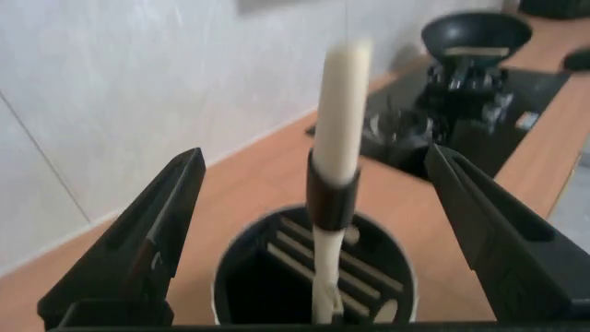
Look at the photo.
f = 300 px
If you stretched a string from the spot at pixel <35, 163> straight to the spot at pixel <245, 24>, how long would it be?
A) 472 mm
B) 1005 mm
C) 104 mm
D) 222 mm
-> A
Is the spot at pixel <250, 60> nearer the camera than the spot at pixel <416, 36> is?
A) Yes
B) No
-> A
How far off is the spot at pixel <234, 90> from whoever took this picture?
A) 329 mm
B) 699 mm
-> B
